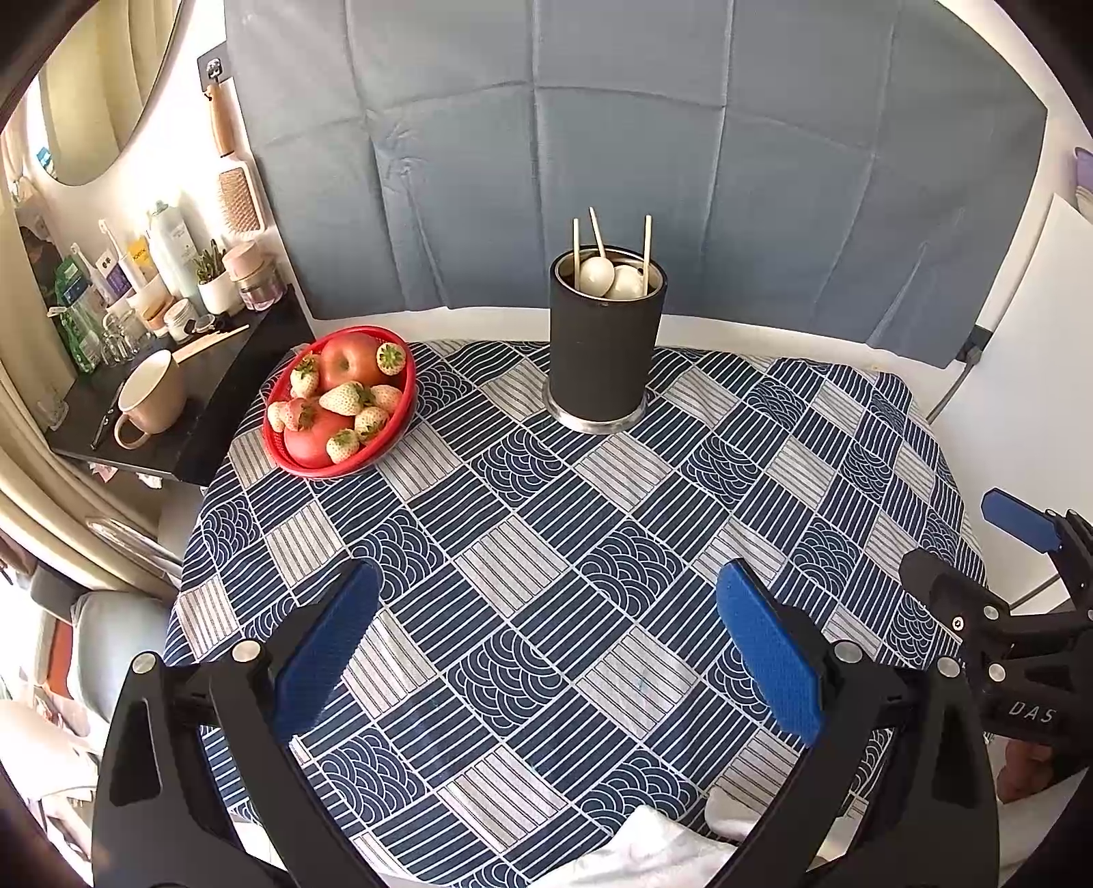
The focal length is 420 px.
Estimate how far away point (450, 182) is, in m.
0.42
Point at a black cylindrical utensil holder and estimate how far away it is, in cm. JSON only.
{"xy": [601, 340], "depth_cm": 35.4}
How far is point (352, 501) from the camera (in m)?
0.39
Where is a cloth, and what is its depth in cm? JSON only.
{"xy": [548, 655], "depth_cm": 30.9}
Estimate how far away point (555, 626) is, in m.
0.32
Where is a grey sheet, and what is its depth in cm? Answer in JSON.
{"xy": [833, 164], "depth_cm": 32.8}
